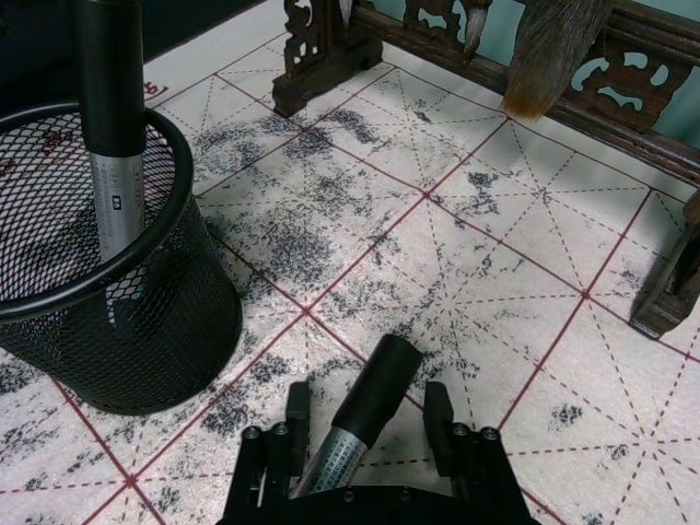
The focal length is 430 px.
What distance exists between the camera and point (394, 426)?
17.9 centimetres

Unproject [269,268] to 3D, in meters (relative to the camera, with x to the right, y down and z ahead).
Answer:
(-0.040, 0.003, 0.223)

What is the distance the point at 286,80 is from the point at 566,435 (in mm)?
255

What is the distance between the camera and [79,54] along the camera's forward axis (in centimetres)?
12.2

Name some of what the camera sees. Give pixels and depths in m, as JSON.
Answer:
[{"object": "pen holder", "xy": [185, 166], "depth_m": 0.132}]

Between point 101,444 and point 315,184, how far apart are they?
6.60 inches

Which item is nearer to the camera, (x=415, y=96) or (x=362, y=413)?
(x=362, y=413)

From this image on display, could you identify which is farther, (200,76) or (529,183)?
(200,76)

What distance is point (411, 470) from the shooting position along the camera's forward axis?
17.0 cm

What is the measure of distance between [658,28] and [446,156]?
123mm

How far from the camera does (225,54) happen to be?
33.9cm

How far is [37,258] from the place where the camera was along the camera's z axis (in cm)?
20.7

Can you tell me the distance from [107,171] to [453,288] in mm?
158

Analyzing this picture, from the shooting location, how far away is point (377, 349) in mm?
184

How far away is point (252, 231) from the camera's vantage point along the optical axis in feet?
0.775

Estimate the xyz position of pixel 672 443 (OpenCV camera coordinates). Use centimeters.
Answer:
(13.2, 7.4, 17.4)

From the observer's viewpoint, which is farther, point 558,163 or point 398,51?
point 398,51

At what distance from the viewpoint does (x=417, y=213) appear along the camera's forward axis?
0.800 ft
